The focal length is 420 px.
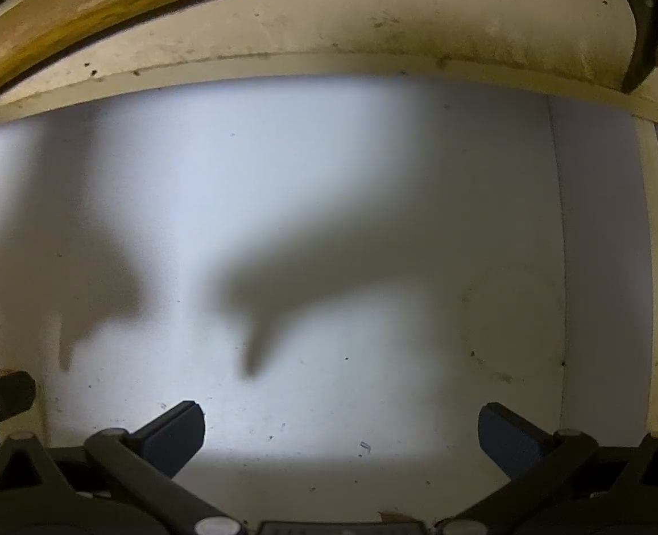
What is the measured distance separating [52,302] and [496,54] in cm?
22.6

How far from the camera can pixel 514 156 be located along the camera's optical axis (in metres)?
0.19

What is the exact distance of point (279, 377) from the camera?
0.596 ft

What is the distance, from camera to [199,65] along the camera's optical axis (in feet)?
0.36

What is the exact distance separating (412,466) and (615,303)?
114 mm

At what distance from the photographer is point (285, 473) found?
0.577ft

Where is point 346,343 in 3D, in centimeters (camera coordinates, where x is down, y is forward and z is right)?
(3.3, 18.2, 0.7)

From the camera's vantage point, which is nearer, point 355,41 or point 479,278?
point 355,41

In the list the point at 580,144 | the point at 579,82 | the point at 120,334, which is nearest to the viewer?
the point at 579,82

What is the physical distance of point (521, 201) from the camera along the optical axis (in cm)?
18.7

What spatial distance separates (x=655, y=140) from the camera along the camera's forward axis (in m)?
0.12

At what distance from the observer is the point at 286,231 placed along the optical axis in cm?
18.9

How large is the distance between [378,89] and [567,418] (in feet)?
0.60

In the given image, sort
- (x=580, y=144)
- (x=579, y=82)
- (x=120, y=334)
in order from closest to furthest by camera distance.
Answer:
(x=579, y=82)
(x=580, y=144)
(x=120, y=334)

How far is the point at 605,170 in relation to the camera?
0.474 feet

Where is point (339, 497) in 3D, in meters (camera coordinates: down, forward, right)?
(0.104, 0.174, 0.004)

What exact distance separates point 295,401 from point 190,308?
0.208 feet

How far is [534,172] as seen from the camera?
0.19 meters

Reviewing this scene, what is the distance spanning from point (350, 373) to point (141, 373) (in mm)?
99

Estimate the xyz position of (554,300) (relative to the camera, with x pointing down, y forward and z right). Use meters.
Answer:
(0.014, 0.181, 0.107)

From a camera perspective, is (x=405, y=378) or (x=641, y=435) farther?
(x=405, y=378)

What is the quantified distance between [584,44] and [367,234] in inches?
4.76

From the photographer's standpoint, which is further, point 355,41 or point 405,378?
point 405,378
